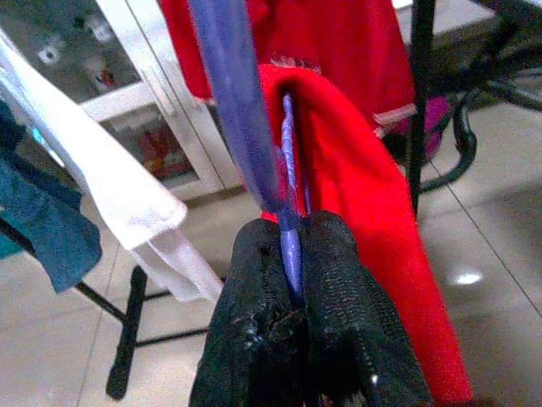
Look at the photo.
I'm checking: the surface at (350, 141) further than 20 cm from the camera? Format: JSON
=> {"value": false}
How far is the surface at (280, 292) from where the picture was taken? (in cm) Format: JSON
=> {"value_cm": 6.6}
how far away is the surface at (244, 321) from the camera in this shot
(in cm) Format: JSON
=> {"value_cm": 5.9}
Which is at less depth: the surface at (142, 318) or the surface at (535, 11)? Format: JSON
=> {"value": "surface at (535, 11)"}
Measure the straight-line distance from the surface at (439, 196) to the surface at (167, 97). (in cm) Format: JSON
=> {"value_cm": 83.9}
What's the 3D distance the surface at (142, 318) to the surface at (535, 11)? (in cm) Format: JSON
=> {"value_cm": 102.4}
